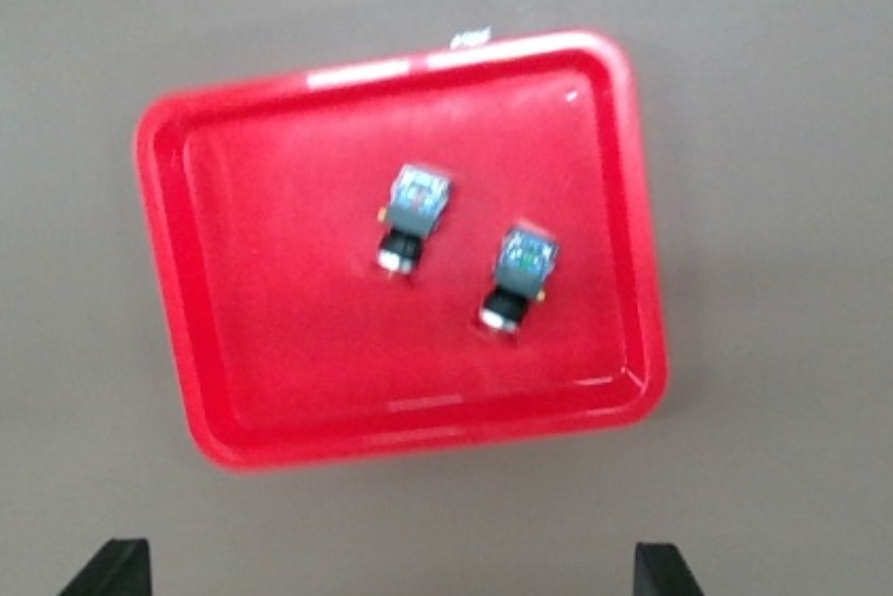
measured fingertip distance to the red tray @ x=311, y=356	17.0 inches.
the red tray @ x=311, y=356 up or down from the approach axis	Down.
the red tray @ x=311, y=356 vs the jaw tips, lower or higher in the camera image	Higher.
